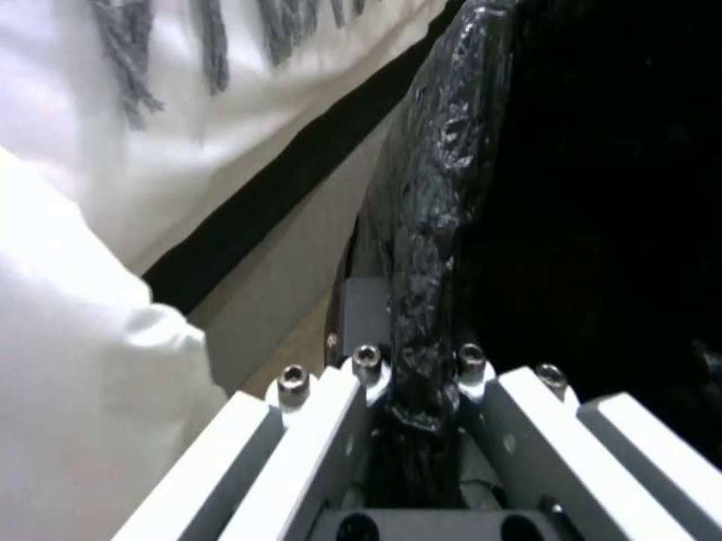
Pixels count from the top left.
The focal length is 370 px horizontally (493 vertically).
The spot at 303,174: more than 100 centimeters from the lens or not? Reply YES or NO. NO
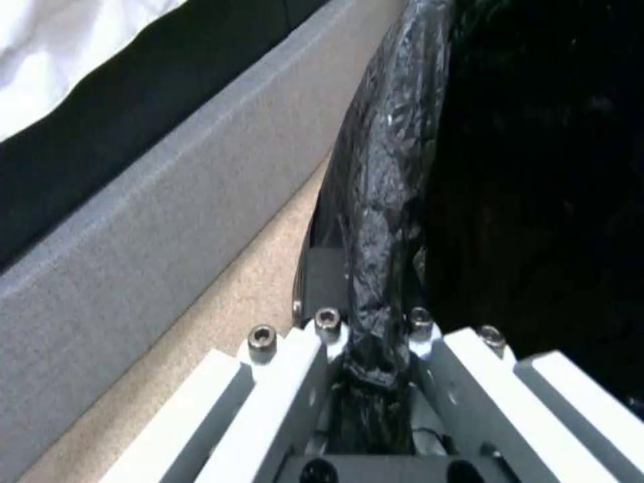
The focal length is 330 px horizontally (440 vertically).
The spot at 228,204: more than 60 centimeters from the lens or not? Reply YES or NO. NO
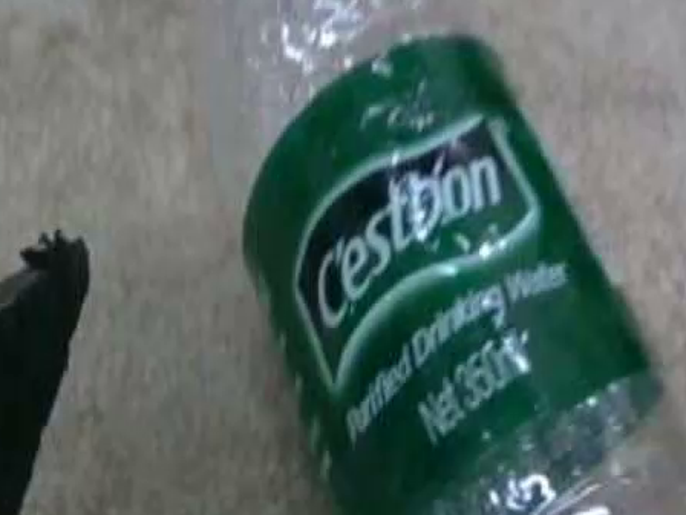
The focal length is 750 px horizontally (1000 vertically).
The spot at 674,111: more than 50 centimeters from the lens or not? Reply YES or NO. NO
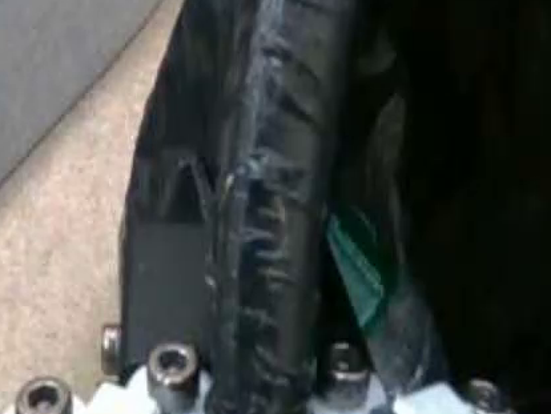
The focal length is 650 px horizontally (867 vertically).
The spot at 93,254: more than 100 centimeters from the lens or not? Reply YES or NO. NO
